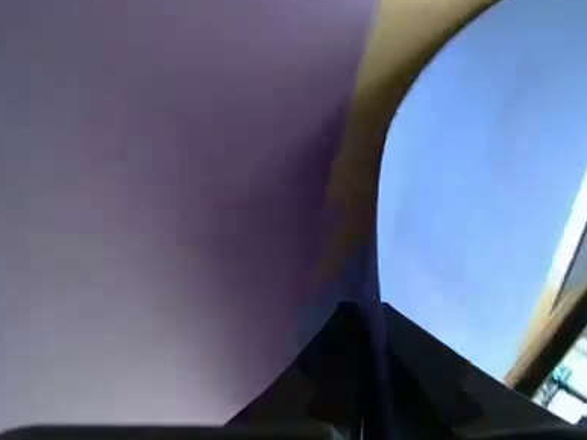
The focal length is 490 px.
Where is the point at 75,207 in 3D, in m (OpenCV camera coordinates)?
(-0.034, -0.002, 0.079)

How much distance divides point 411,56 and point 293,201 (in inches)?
1.78

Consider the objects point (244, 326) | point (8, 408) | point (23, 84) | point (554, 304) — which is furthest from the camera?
point (554, 304)

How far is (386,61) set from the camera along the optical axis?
113mm

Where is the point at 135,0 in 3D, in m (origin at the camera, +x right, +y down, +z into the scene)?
(-0.022, -0.030, 0.071)

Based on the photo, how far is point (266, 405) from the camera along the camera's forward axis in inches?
2.42

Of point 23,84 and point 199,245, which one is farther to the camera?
point 199,245

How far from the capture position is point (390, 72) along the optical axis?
4.55 inches

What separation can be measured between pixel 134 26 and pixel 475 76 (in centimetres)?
10.0

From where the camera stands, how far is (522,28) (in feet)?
0.47

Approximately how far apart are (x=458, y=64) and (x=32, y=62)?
0.10 m

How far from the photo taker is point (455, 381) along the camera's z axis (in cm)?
6.7

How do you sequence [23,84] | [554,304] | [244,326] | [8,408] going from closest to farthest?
[23,84] < [8,408] < [244,326] < [554,304]

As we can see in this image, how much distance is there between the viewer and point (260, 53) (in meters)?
0.09

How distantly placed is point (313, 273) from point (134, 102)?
0.235 feet

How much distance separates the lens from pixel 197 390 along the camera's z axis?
0.12m

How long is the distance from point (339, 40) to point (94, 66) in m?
0.05

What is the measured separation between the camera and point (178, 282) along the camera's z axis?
101mm

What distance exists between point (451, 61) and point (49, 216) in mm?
102

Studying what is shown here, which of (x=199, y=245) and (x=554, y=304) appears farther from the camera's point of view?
(x=554, y=304)

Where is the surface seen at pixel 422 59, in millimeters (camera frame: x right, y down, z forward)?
(32, -40, 122)

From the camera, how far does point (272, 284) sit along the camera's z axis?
0.403ft
